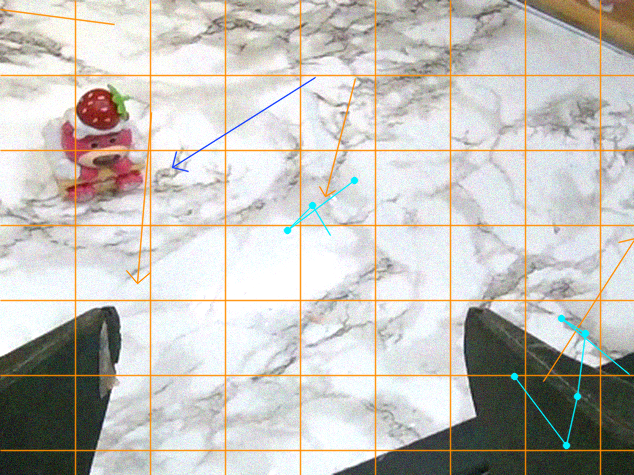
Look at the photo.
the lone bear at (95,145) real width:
4.8 cm
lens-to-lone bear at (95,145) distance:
32.2 cm
